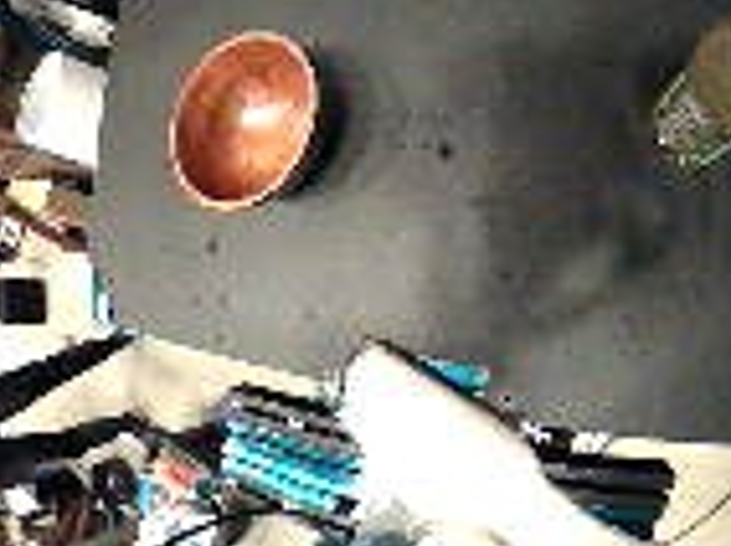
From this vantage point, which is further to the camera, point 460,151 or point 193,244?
point 193,244

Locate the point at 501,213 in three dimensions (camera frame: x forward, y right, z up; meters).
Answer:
(0.371, 0.129, 0.054)

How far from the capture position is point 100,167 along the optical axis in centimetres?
60.2

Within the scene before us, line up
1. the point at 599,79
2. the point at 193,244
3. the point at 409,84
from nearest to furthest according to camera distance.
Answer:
the point at 599,79 → the point at 409,84 → the point at 193,244

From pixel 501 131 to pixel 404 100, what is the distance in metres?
0.11

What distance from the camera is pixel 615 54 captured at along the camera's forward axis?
32.4 cm

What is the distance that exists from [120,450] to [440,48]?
2.50m

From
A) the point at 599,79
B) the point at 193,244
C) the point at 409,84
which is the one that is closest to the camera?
the point at 599,79

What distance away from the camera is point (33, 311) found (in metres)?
2.26

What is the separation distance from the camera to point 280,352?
45.9 cm

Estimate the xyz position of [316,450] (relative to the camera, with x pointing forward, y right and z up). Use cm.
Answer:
(55.1, -6.4, -26.0)

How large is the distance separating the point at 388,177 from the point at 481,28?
7.35 inches

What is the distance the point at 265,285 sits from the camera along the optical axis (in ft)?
1.53

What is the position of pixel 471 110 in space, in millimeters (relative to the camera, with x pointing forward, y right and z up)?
(379, 108, 158)

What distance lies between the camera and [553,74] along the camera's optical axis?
1.142 ft

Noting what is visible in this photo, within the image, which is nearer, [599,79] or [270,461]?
[599,79]

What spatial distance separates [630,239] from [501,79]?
0.19 meters

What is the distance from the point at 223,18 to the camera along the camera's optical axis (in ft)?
1.63

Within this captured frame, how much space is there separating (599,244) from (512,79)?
0.17 m

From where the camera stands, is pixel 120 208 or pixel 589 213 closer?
pixel 589 213

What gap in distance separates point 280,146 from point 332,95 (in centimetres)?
8.5

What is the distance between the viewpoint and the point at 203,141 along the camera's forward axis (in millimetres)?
432

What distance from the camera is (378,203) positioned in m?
0.41
